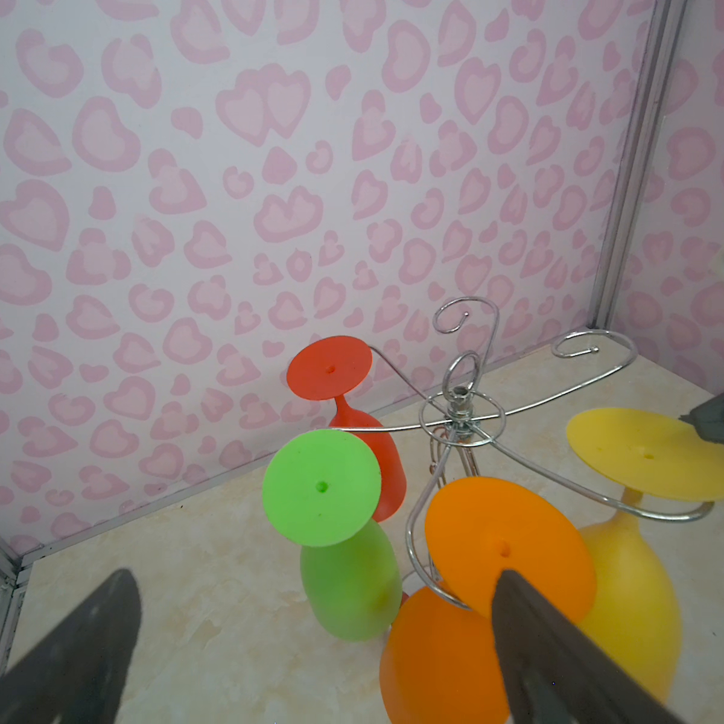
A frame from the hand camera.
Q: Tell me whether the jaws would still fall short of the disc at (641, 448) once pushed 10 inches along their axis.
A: Nope
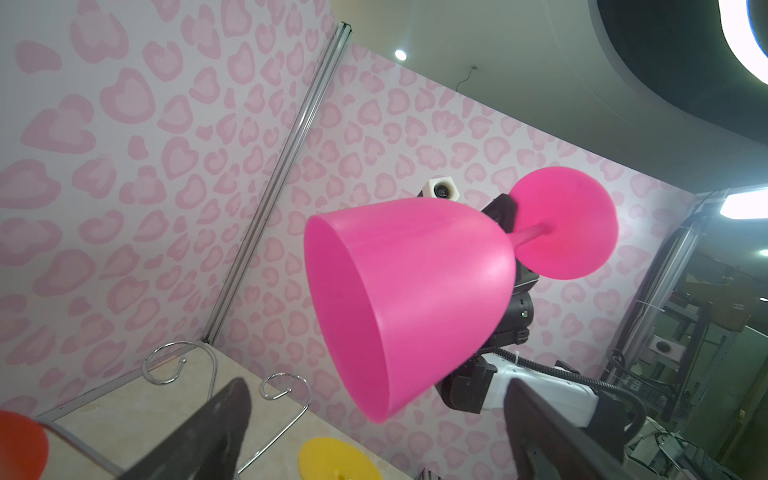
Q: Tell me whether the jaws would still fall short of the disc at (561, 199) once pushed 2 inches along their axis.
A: Yep
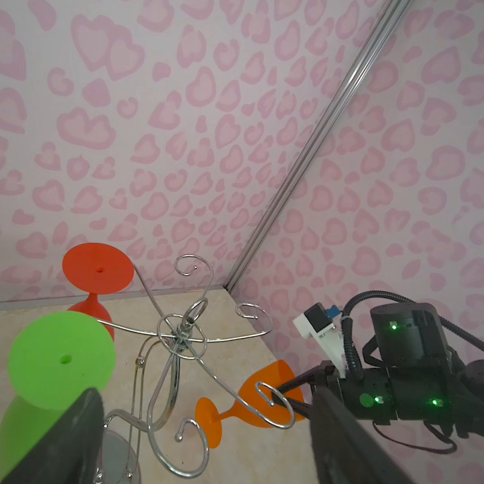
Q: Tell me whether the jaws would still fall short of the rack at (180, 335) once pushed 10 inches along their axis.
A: Nope
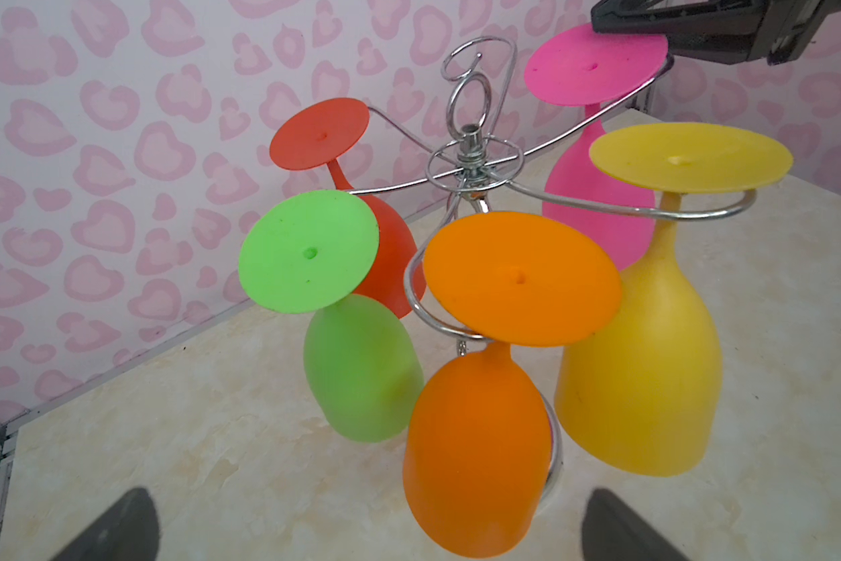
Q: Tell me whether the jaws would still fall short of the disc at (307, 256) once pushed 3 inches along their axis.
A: Yep
